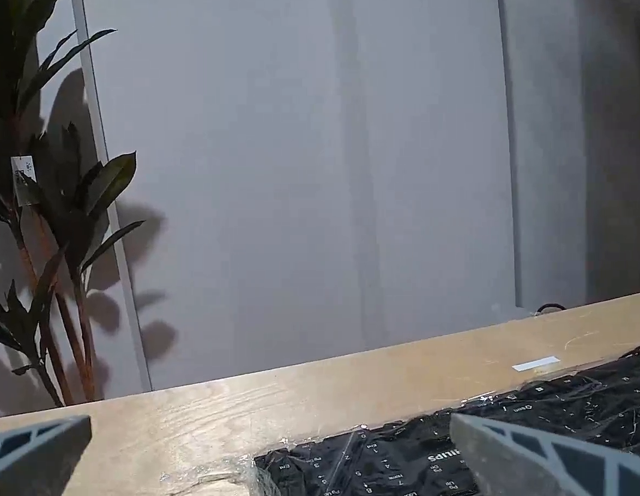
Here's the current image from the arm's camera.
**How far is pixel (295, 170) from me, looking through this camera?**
185 cm.

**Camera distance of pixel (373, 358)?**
53 cm.

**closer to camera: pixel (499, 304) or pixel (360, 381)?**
Pixel (360, 381).

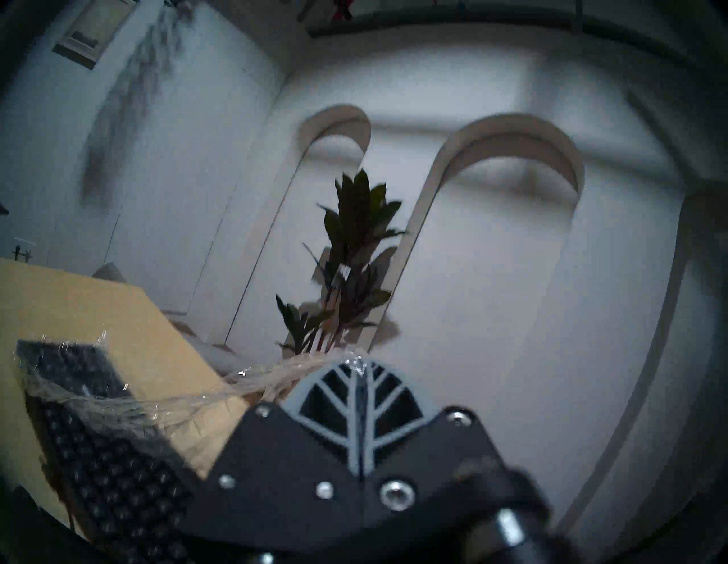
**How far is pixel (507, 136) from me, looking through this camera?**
164 cm.

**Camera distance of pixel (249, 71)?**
218 cm.

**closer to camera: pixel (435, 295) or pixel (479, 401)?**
Pixel (479, 401).

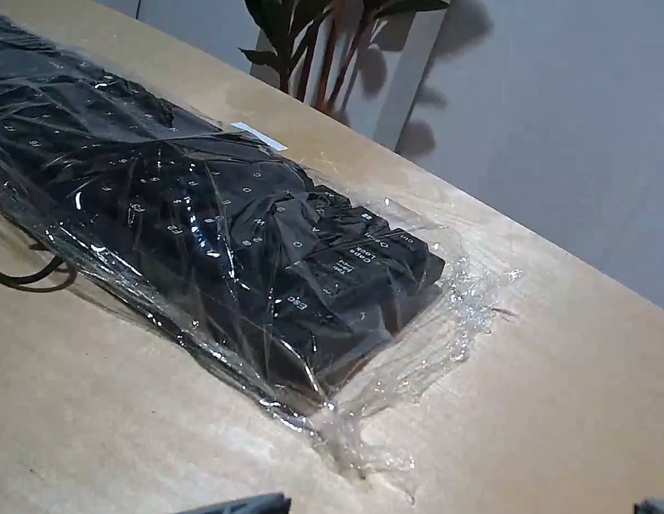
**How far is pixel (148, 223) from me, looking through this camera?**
21 cm.

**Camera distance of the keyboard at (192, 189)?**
23 cm.

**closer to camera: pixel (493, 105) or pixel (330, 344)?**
Pixel (330, 344).

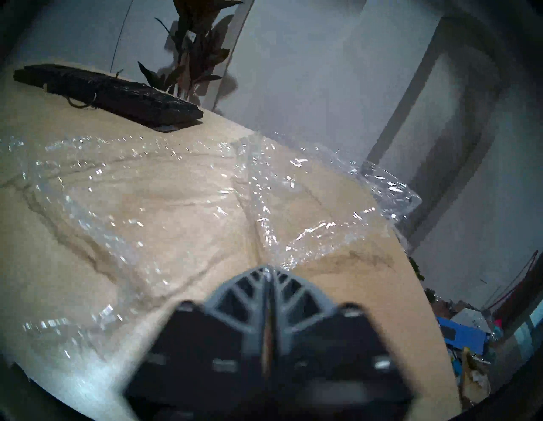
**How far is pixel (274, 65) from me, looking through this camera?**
154 cm.

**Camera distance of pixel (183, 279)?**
9 cm.

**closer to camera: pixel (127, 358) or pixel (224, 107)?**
Pixel (127, 358).

